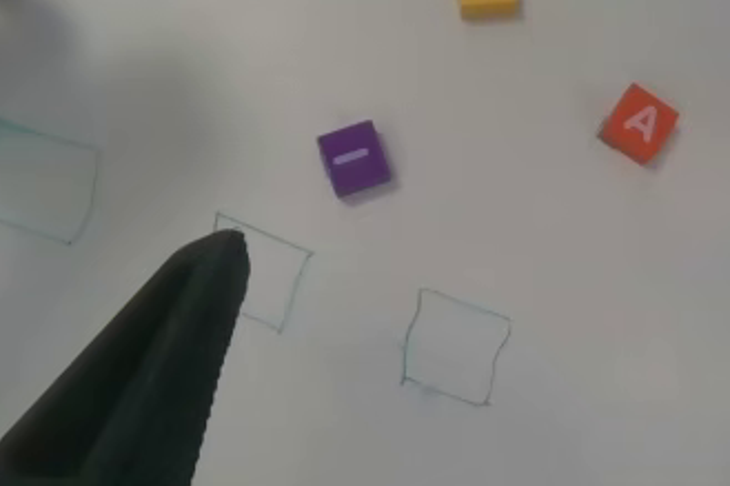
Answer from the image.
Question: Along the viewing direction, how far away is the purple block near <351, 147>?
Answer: Approximately 0.360 m

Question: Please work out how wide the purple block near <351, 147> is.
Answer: Approximately 0.029 m

